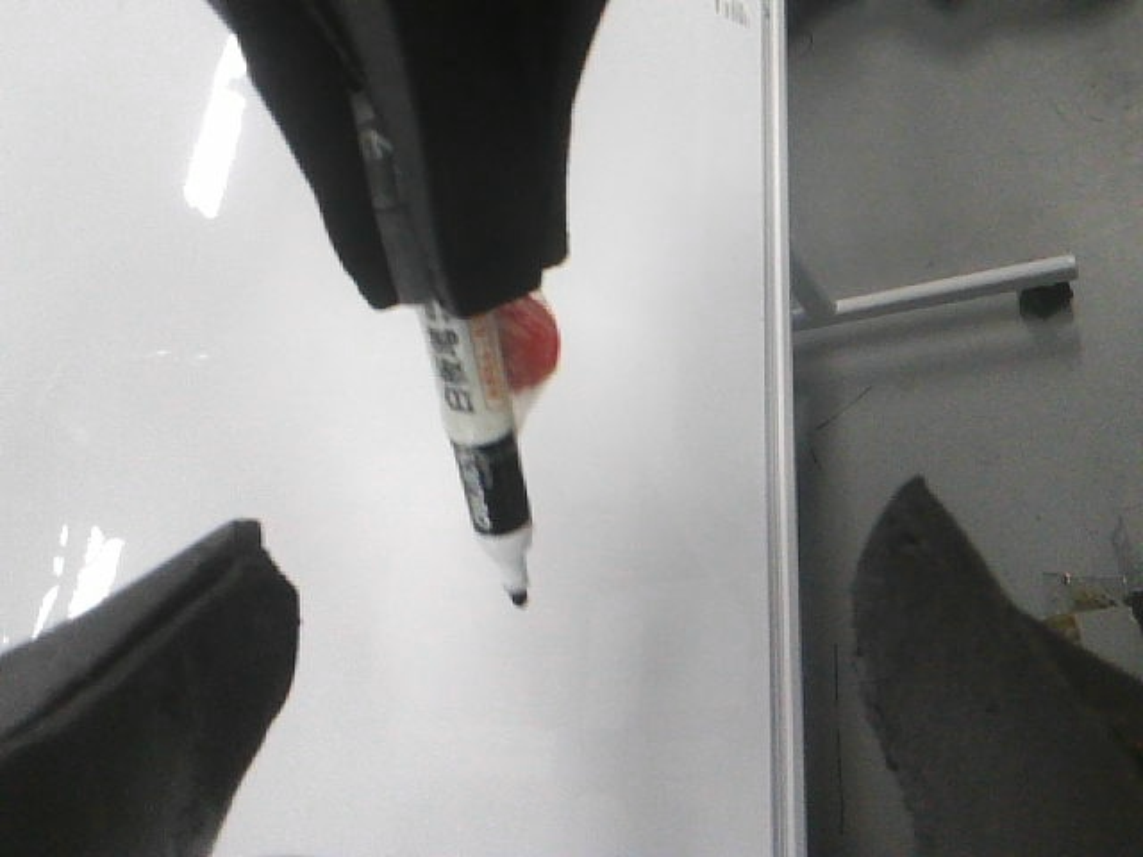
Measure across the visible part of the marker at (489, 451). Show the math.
Physical size ≈ 1.4 cm
Edges: (455, 459), (516, 445)
Size in pixels = √((516 - 455)² + (459 - 445)²) = 63 px
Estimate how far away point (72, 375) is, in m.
0.332
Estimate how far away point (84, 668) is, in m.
0.075
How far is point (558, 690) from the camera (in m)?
0.368
